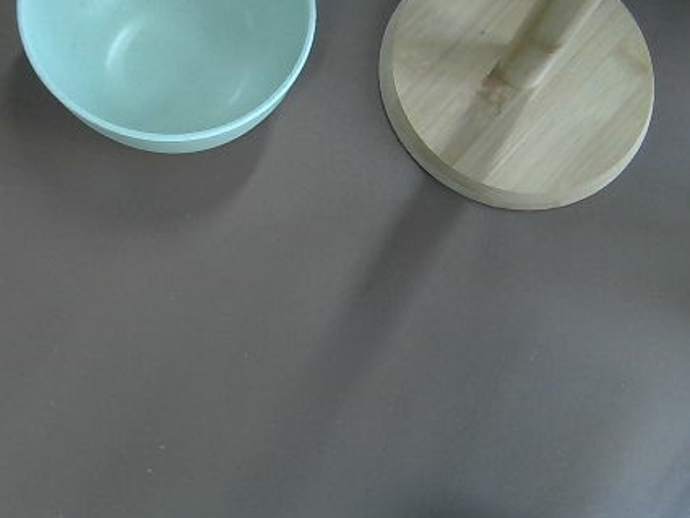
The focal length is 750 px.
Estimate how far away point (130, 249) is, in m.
0.372
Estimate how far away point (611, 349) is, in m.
0.381
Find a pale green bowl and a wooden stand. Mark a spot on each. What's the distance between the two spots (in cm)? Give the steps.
Pale green bowl: pixel (169, 33), depth ~ 39.0 cm
Wooden stand: pixel (518, 77), depth ~ 38.8 cm
Gap across the image ~ 18.2 cm
Depth gap = 39.0 - 38.8 = 0.2 cm
Total distance = sqrt(gap across the image**2 + depth gap**2) = sqrt(18.2**2 + 0.2**2) = 18.2 cm
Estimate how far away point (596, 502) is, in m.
0.364
